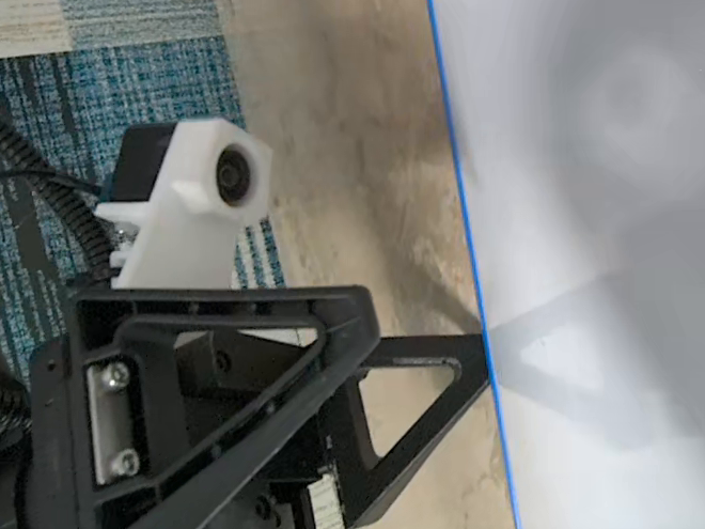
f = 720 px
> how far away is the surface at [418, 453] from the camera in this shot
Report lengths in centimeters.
approx. 25.7 centimeters
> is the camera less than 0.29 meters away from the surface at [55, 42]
nope
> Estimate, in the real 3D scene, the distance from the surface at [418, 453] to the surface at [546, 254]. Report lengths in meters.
approx. 0.090 meters
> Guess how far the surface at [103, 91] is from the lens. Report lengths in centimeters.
approx. 62.2 centimeters
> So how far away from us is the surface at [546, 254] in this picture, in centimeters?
approx. 20.2 centimeters
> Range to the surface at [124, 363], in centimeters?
approx. 20.6 centimeters
